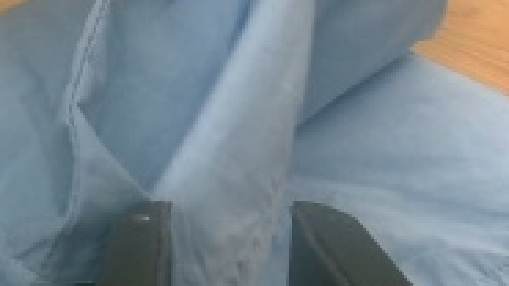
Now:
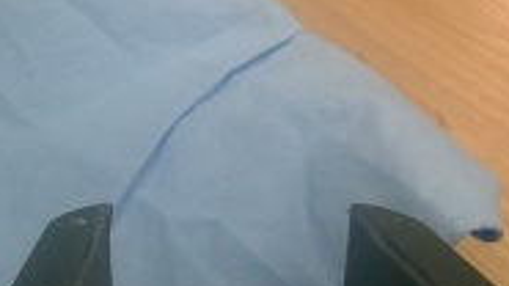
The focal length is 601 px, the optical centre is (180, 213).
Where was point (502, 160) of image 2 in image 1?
out of view
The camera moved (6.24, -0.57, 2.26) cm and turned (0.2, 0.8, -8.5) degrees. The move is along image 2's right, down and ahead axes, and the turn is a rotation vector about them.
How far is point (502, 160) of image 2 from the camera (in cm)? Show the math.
Same point in image 1: out of view, so can't triangulate
Estimated depth ~ 19.6 cm
